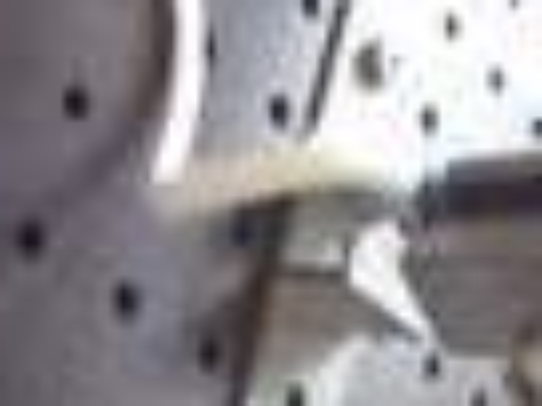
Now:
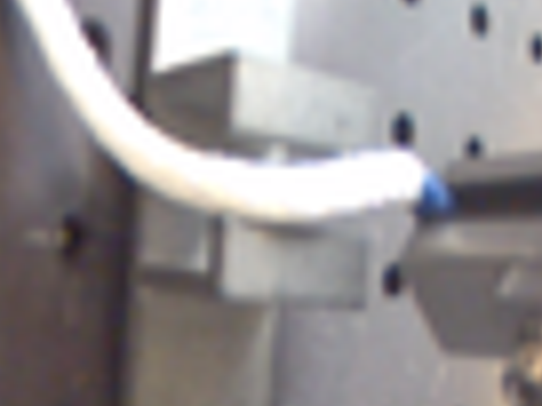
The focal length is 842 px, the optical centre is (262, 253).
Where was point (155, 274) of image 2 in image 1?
[292, 270]
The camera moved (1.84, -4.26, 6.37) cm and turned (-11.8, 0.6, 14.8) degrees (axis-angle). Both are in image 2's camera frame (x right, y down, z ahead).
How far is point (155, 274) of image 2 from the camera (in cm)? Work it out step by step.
In image 1: (292, 270)
Lens distortion: small
With the camera's turn undone = (292, 270) rotated by (11.8, -0.6, -14.8) degrees = (264, 89)
Shift in y = 89 - 274 = -185 px
Pixels from centre = 89 - 253 = -164 px
Depth = (focal length · move down - pixels from centre · move ahead) / shift = (842 · (-4.26) - (-164) · 6.37) / (-185) = (-3586.92 - (-1044.68)) / (-185) = -2542.24 / (-185) = 13.7 cm
